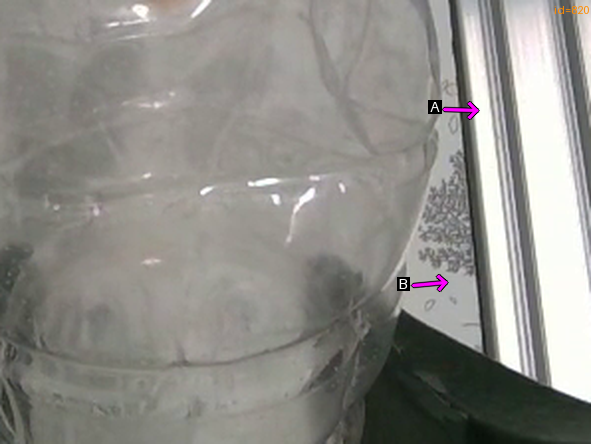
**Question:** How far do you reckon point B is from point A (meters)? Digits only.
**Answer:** 0.079

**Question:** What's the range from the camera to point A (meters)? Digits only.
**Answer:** 0.359

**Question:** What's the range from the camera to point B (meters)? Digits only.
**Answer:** 0.345

